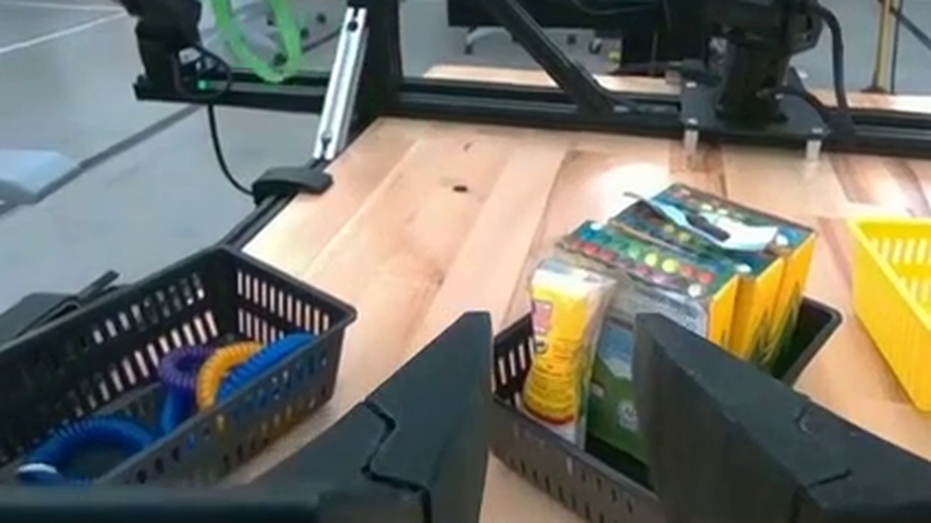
<question>Suppose a toy car drives from the black slatted basket near (71, 375) straight to the photo's left side. Does it have to cross the middle of the photo?</question>
<answer>no</answer>
<question>Could the gripper sweep through the whole left half of the photo and hit the yellow-green crayon box near (678, 285)?</question>
<answer>no</answer>
